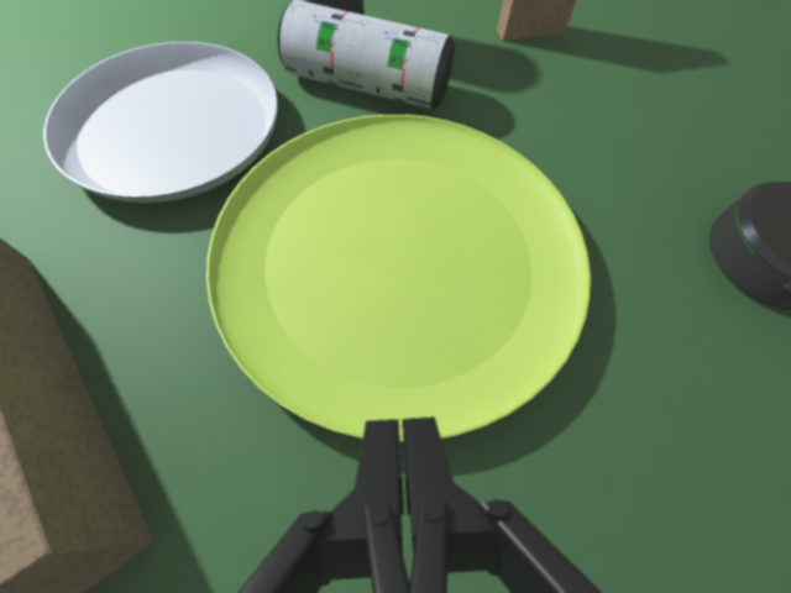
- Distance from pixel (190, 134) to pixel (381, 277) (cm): 19.3
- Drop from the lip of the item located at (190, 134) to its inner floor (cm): 1.7
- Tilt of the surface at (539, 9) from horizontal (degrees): 90
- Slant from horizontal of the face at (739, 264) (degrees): 90
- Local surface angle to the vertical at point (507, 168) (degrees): 66
